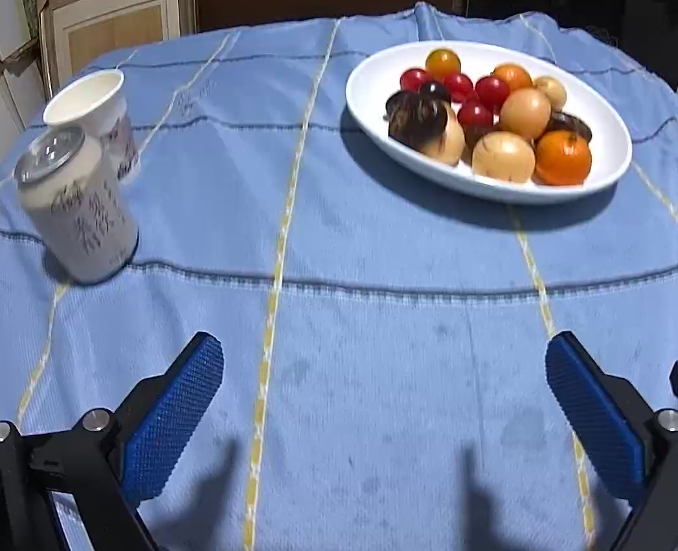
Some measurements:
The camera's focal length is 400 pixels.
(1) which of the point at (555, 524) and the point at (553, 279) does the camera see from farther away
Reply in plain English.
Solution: It's the point at (553, 279).
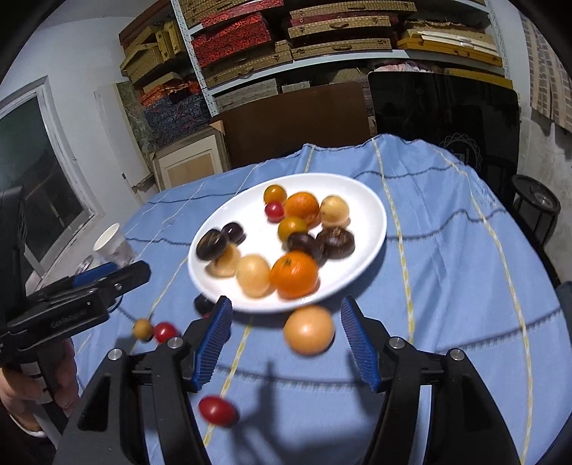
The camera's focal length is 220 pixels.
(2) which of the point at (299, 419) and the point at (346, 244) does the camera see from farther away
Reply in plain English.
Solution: It's the point at (346, 244).
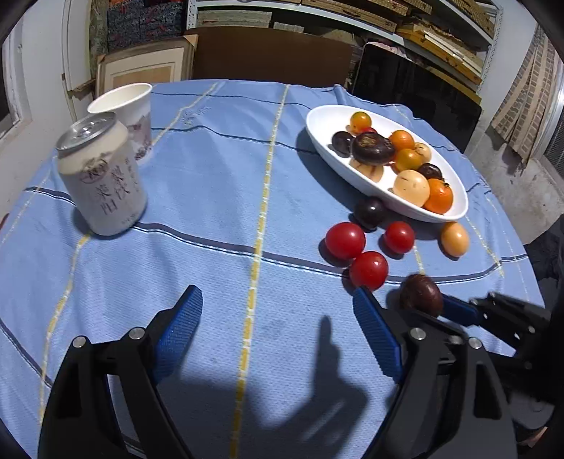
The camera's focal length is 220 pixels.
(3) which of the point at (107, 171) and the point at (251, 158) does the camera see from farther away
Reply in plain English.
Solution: It's the point at (251, 158).
